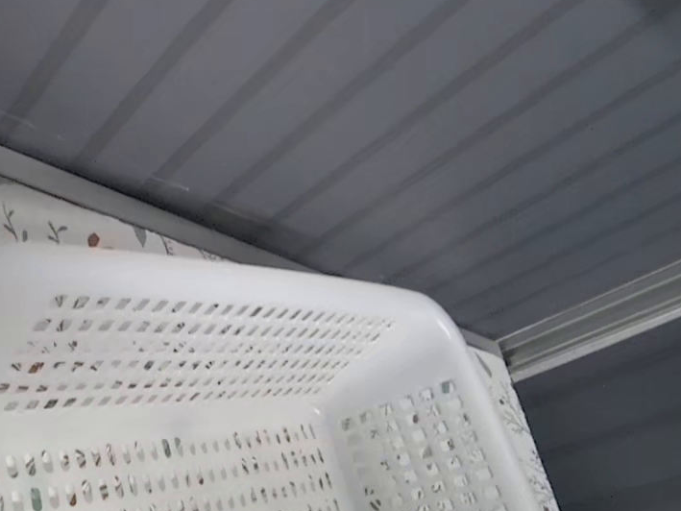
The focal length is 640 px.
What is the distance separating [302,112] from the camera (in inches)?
17.16

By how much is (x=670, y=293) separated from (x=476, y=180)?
0.33m

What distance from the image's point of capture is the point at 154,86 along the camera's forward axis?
37.9cm

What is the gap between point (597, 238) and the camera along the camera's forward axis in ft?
2.25

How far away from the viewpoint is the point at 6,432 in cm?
27.3

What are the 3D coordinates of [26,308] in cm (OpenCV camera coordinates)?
(-11.4, 1.8, 21.6)

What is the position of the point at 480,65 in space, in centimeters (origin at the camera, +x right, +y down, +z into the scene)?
(7.9, -11.0, 44.8)

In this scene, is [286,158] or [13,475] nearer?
[13,475]

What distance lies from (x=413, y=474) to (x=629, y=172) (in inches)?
12.10

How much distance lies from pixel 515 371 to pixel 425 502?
454mm

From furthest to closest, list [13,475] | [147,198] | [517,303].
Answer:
[517,303]
[147,198]
[13,475]

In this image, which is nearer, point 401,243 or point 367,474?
point 367,474

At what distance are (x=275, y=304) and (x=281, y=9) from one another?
0.15m

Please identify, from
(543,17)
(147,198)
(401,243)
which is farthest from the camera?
(401,243)

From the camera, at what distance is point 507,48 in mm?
442

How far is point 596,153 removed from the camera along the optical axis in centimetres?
56.3

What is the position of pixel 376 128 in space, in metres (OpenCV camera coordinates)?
(0.019, -0.081, 0.469)

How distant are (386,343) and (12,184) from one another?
0.821ft

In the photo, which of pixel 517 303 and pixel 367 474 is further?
pixel 517 303

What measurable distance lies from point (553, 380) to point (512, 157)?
0.38 m

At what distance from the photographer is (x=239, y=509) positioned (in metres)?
0.37

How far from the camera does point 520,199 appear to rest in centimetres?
59.4

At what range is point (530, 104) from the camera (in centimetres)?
49.4
